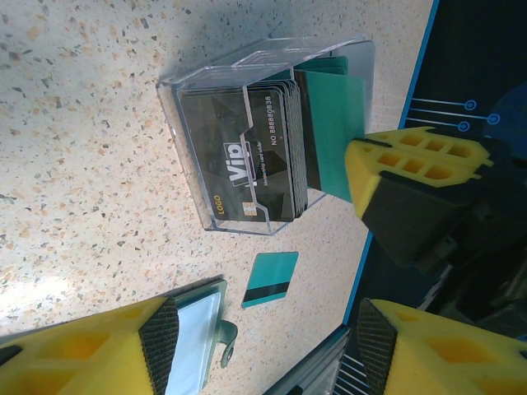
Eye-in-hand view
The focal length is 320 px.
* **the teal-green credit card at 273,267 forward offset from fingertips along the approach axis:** 19.0 cm
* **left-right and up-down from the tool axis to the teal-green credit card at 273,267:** Right by 0.6 cm, then down by 13.9 cm
